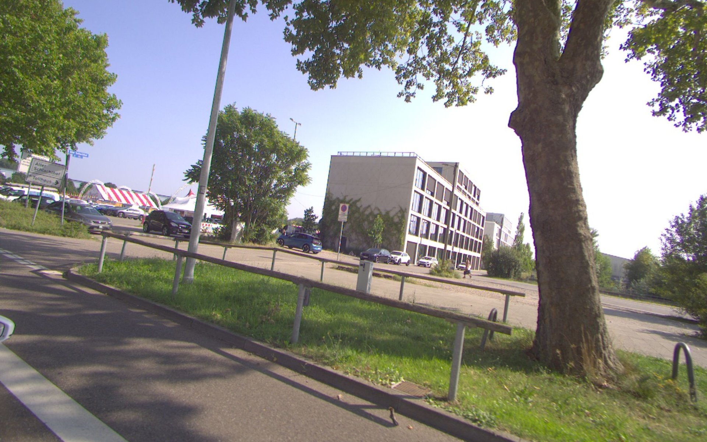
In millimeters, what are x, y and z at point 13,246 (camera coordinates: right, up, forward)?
(-8637, -375, 9184)

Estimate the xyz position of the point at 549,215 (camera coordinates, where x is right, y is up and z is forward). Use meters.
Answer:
(2.75, 0.21, 5.13)

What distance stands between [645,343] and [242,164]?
92.4 ft

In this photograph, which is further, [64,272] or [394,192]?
[394,192]

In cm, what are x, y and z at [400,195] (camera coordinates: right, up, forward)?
(644, 476, 5113)

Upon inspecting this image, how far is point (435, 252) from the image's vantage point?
62.6m

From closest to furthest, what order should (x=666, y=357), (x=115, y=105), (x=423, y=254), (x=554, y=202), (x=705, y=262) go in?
(x=554, y=202) → (x=666, y=357) → (x=705, y=262) → (x=115, y=105) → (x=423, y=254)

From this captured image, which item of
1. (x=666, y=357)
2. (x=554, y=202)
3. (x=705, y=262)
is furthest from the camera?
(x=705, y=262)

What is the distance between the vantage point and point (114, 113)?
79.0ft

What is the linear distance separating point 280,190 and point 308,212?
85.2ft

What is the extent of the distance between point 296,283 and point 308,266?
7.77 metres

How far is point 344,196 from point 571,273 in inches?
2026

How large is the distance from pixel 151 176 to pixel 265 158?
14.3 m

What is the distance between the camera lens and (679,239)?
72.4 feet

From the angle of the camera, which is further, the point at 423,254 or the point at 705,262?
the point at 423,254

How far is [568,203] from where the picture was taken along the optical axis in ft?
16.6

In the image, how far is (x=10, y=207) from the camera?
17.1 metres

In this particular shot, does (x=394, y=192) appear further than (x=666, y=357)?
Yes

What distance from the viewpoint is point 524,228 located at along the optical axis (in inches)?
2708

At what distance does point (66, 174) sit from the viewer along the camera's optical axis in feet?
50.2

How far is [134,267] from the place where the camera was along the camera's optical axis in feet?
23.8

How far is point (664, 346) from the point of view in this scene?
336 inches

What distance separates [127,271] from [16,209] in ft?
50.1
